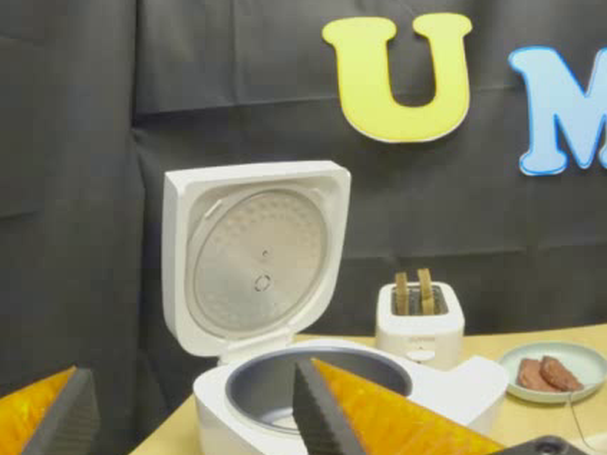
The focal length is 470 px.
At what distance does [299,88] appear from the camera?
3.449 ft

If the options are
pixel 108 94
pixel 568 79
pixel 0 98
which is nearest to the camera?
pixel 0 98

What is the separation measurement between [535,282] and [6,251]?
3.741ft

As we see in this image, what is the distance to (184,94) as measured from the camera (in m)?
1.120

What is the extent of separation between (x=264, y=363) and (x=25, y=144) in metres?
0.688

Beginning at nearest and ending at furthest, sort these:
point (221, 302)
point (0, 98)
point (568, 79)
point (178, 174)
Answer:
point (178, 174)
point (221, 302)
point (0, 98)
point (568, 79)

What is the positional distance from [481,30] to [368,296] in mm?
748

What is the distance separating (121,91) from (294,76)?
1.561ft

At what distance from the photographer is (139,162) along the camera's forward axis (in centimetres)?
116.7

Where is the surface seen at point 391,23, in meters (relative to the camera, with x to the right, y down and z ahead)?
(0.233, -0.528, 0.977)

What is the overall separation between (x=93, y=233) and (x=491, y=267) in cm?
93.5

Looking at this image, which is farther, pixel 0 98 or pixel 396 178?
pixel 396 178

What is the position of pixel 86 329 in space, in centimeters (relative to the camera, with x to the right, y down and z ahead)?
(-49.7, 29.0, 98.1)

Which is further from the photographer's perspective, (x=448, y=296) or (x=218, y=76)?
(x=218, y=76)

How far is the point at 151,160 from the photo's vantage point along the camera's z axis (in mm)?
1147

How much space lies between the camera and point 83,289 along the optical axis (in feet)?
3.211

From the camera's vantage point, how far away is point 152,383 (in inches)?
47.01

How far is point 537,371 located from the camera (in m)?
0.714

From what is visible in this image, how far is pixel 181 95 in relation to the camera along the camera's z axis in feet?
3.686

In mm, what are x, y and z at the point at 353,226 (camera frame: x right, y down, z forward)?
(117, -2, 1053)

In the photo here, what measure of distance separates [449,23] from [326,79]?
345 millimetres

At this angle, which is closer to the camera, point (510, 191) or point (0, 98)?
point (0, 98)

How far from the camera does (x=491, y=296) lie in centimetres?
99.7
